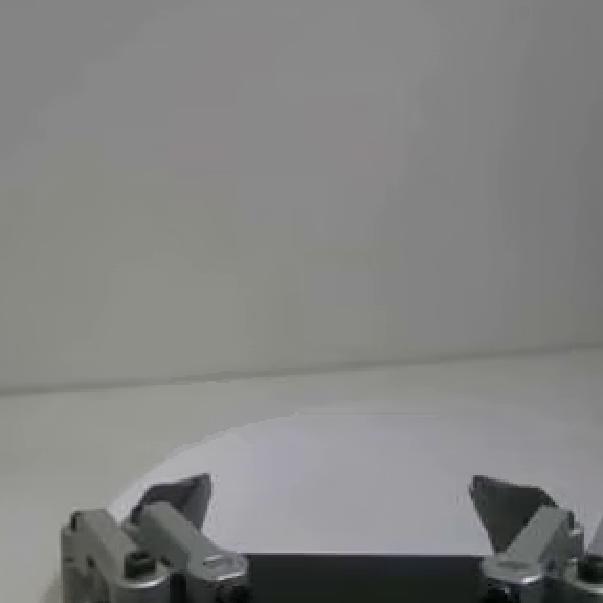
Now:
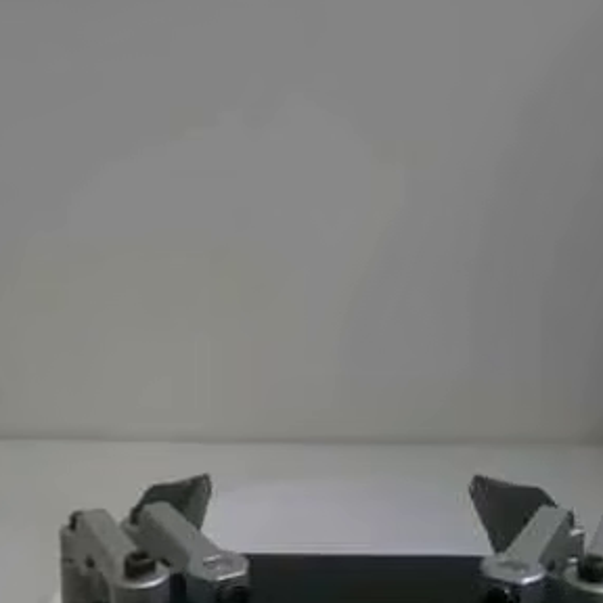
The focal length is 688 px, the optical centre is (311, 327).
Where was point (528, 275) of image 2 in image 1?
[540, 177]
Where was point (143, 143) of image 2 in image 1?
[123, 73]
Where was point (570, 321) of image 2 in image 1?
[587, 222]
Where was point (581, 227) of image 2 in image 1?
[593, 120]
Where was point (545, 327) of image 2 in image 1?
[561, 231]
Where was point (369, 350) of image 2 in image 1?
[380, 271]
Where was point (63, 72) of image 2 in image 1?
[29, 3]
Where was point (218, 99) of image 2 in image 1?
[197, 17]
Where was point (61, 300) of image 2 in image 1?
[57, 248]
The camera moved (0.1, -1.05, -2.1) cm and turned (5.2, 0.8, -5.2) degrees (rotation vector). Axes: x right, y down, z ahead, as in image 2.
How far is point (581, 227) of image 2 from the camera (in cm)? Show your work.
Same point in image 1: (593, 120)
Lens distortion: small
With the camera's turn undone = (593, 120) rotated by (-5.2, -0.8, 5.2) degrees = (590, 212)
Parallax in y = 212 - 227 = -15 px
Pixels from centre = 212 - 327 = -115 px
Depth = (focal length × move down - pixels from centre × move ahead) / parallax = (688 × (-1.05) - (-115) × (-2.1)) / (-15) = (-722.4 - 241.5) / (-15) = -963.9 / (-15) = 64.3 cm
